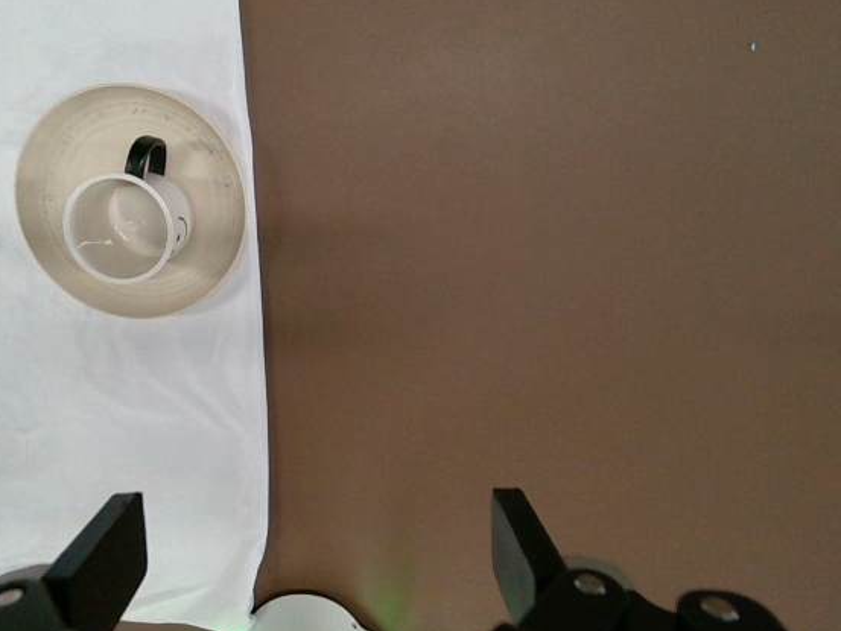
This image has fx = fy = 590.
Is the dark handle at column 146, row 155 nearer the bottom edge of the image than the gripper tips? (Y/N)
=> N.
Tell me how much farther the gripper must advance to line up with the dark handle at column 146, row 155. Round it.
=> For the fingertips to be even with the dark handle at column 146, row 155, the arm must advance 0.37 metres.
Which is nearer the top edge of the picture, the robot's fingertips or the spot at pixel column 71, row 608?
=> The robot's fingertips are nearer the top of the picture than the spot at pixel column 71, row 608.
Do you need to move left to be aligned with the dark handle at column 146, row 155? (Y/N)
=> Y
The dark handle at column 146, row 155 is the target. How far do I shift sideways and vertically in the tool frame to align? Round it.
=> The alignment correction needed for the dark handle at column 146, row 155 in the gripper's frame is 0.17 metres to the left and 0.13 metres up.
